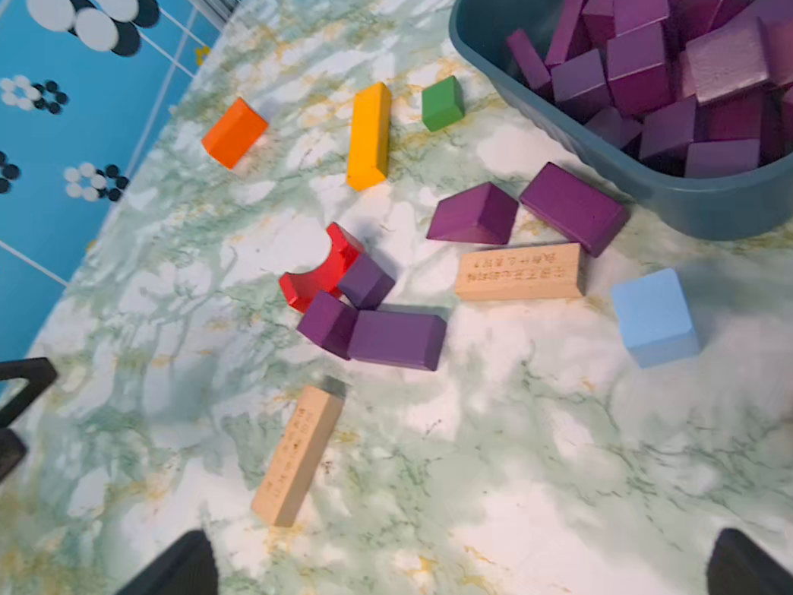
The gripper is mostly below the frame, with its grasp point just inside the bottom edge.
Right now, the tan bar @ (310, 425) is 9.1 inches from the gripper tips.
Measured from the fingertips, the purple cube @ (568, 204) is 8.6 inches away.
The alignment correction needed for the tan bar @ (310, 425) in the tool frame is 3.3 inches left and 5.1 inches down.
